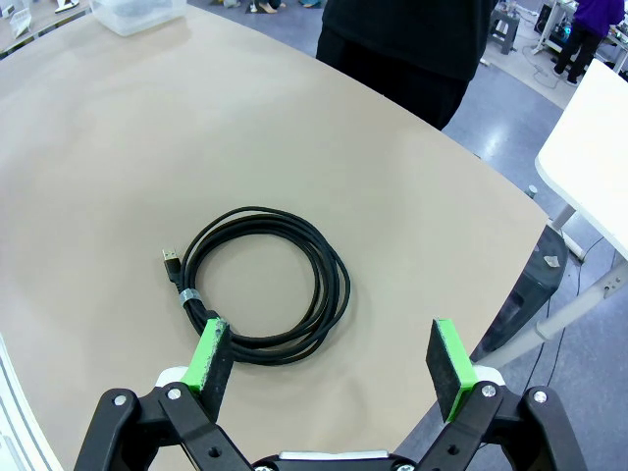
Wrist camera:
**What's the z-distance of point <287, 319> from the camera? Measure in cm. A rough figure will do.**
31 centimetres.

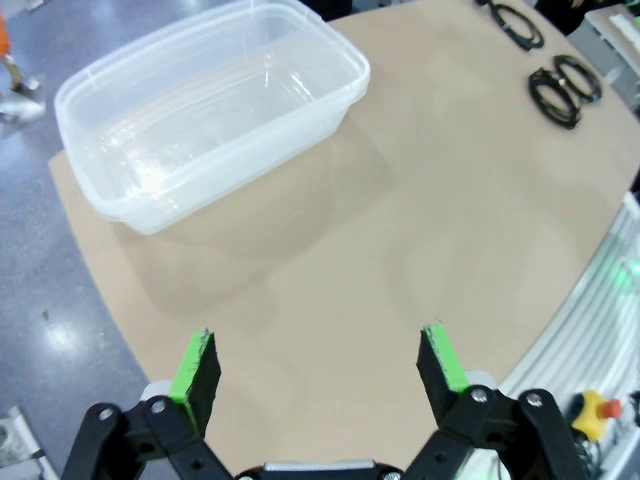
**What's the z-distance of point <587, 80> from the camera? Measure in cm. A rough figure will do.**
66 centimetres.

